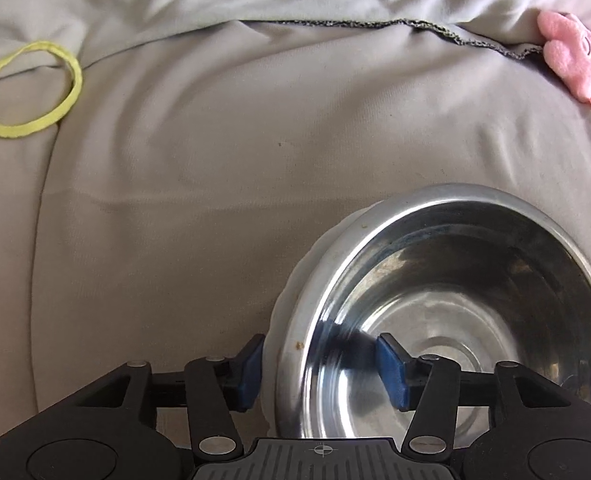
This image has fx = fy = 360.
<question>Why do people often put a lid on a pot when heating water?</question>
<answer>A lid keeps heat and steam in, so the water boils sooner.</answer>
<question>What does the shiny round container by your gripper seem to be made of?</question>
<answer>Metal, likely stainless steel</answer>
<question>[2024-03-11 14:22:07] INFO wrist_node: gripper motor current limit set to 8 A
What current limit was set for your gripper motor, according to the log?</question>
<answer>8 A</answer>
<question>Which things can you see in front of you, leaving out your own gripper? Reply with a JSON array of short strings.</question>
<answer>["shiny metal bowl", "yellow ring", "pink fuzzy item", "greyish-beige fabric"]</answer>
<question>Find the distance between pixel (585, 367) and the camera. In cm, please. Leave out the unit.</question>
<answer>12.3</answer>
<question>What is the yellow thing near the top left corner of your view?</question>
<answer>A thin ring</answer>
